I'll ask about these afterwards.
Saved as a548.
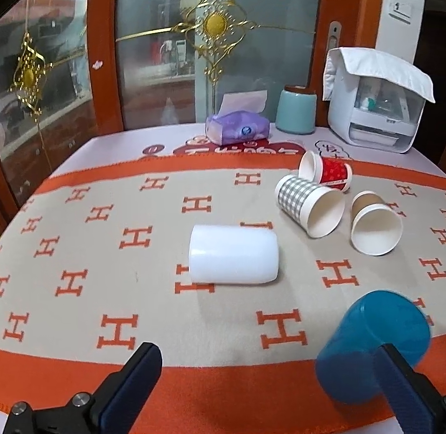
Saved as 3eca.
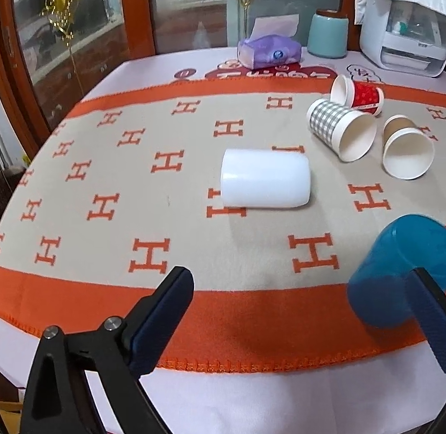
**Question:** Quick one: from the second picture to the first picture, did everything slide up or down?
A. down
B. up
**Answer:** A.

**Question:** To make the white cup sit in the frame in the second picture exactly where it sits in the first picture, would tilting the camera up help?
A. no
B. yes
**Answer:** B.

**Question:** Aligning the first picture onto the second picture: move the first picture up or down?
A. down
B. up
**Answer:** B.

